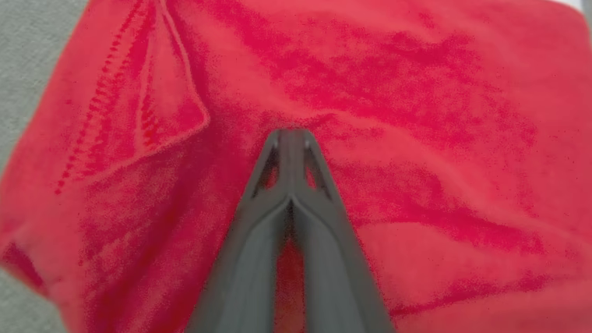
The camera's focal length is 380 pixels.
Prompt: From this vantage point, how far off is the spot at pixel x=170, y=35, in centimeters?
Response: 10.6 cm

Prompt: In this picture, how far from the camera is the spot at pixel x=6, y=18, in centimeters?
Response: 18.4 cm

Prompt: Camera-to-spot at pixel x=7, y=59 range, in centimeters?
Response: 17.3 cm

Prompt: Estimate the distance that separates the spot at pixel x=538, y=27 and the spot at pixel x=100, y=78. (in centimeters)
Response: 14.4 cm

Prompt: Need to know the nearer one: the spot at pixel x=100, y=78 or the spot at pixel x=438, y=15.
Response: the spot at pixel x=100, y=78

Prompt: How far does the spot at pixel x=449, y=30 lie from the point of view of this shot, in centimeters?
Response: 12.4 cm

Prompt: What's the depth of the spot at pixel x=538, y=27 in this frame, in centimeters?
Response: 12.8 cm

